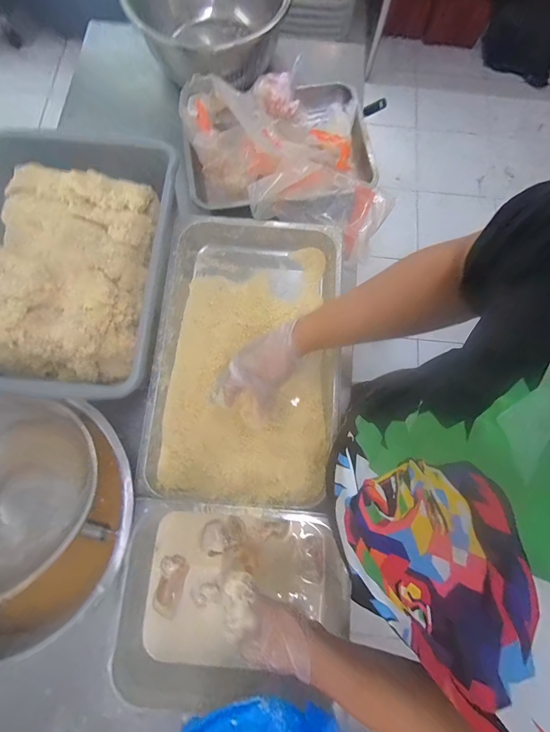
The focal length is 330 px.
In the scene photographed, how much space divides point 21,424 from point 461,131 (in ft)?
7.476

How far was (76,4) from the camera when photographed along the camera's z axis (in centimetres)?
171.5

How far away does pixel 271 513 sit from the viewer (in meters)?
0.479

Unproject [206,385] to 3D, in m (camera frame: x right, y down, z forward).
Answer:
(-0.129, 0.036, 0.625)

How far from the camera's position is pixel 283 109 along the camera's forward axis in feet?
2.249

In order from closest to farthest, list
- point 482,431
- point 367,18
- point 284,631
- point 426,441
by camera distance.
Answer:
point 482,431 < point 426,441 < point 284,631 < point 367,18

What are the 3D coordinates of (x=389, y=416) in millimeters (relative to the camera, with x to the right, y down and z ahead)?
(149, 66, 435)

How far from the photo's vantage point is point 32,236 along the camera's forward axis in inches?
20.19

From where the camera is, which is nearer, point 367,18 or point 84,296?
point 84,296

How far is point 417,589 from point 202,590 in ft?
1.283

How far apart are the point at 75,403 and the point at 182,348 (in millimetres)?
211

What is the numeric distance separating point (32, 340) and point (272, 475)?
1.383 feet

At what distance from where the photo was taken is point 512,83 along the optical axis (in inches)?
71.59

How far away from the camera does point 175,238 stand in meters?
0.619

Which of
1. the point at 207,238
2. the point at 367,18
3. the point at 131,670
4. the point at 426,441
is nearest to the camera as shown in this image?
the point at 426,441

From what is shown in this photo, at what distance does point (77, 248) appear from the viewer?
517mm

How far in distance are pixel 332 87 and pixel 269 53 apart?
20.5 centimetres

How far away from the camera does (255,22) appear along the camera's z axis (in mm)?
816

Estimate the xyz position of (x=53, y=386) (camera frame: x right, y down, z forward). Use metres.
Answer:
(-0.320, 0.030, 0.481)

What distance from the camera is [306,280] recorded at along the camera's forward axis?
682mm

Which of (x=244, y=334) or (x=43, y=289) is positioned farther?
(x=244, y=334)

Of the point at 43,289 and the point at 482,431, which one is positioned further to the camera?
the point at 43,289

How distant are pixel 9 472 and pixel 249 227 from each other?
1.927ft
